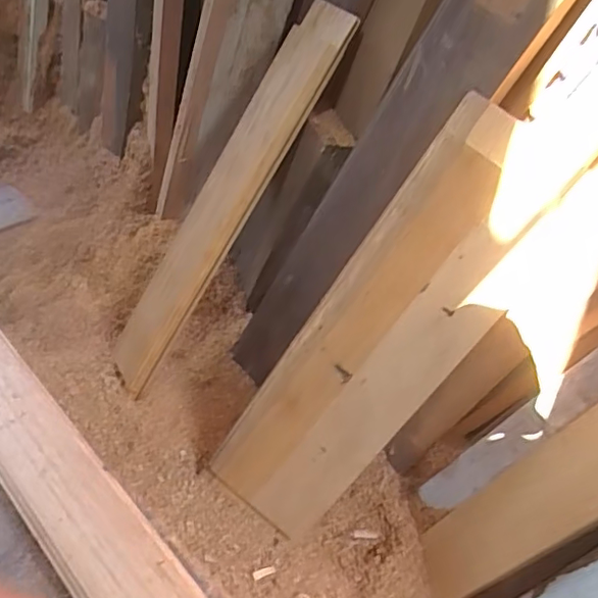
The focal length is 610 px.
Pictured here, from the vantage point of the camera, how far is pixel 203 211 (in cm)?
104.3

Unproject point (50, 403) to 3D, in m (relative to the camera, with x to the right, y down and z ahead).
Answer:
(-0.274, 0.115, 0.672)

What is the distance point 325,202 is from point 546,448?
0.463m

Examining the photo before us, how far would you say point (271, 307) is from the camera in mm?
1049

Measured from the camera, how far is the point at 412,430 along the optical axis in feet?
3.275

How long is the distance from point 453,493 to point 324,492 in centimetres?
21.6

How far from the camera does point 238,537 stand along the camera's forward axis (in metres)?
0.978

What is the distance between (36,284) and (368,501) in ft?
2.633

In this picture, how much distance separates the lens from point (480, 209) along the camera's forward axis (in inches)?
29.21

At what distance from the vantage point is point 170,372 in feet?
3.734

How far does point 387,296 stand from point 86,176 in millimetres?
1077

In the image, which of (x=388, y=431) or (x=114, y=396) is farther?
(x=114, y=396)

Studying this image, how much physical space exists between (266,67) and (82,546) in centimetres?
76.3

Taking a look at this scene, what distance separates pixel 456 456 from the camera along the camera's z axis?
994mm

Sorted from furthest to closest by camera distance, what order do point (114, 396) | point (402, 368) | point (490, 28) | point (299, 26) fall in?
point (114, 396)
point (299, 26)
point (402, 368)
point (490, 28)

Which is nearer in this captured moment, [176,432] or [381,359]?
[381,359]

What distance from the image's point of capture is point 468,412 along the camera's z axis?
945 millimetres

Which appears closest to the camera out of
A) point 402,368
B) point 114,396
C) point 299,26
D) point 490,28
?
point 490,28

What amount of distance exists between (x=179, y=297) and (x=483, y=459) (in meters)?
0.555

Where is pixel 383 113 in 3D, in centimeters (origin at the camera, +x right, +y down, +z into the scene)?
(11.3, -24.8, 81.7)

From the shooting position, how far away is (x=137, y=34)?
1.322 m

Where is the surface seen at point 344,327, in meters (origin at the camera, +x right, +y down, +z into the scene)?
(0.063, 0.039, 0.849)

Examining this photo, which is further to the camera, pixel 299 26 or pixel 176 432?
pixel 176 432
